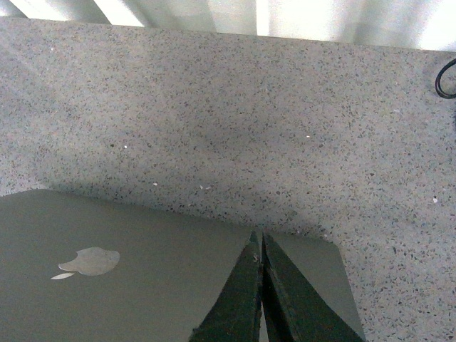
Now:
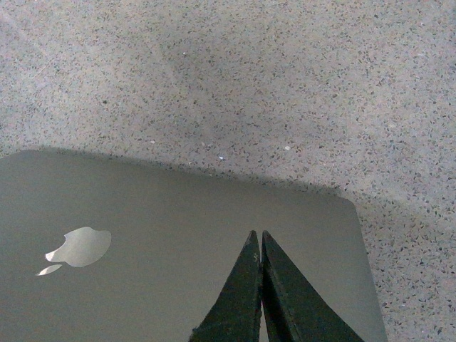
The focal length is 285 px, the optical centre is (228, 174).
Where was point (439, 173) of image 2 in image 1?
[414, 219]
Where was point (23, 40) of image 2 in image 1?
[39, 85]
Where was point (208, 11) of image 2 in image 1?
[208, 65]
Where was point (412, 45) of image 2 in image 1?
[389, 102]
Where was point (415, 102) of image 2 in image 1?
[392, 154]
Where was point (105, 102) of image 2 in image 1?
[112, 145]
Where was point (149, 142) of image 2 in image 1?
[152, 184]
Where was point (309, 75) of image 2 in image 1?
[298, 126]
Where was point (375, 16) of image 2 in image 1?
[356, 74]
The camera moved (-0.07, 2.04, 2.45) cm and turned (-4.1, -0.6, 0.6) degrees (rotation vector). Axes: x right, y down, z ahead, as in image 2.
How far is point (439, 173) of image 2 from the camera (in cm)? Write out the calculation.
Same point in image 1: (414, 219)
Lens distortion: small
Without the rotation = (414, 219) rotated by (4.1, 0.6, -0.6) degrees = (417, 197)
Shift in y = 197 - 173 = 24 px
Pixels from centre = 197 - 174 = 23 px
Depth = (focal length * move down - pixels from centre * move ahead) / shift = (285 * 2.04 - 23 * 2.45) / 24 = (581.4 - 56.35) / 24 = 525.05 / 24 = 21.9 cm
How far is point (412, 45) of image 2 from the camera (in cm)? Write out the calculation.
Same point in image 1: (389, 102)
Lens distortion: small
Without the rotation = (389, 102) rotated by (4.1, 0.6, -0.6) degrees = (396, 78)
Shift in y = 78 - 45 = 33 px
Pixels from centre = 78 - 174 = -96 px
Depth = (focal length * move down - pixels from centre * move ahead) / shift = (285 * 2.04 - (-96) * 2.45) / 33 = (581.4 - (-235.2)) / 33 = 816.6 / 33 = 24.7 cm
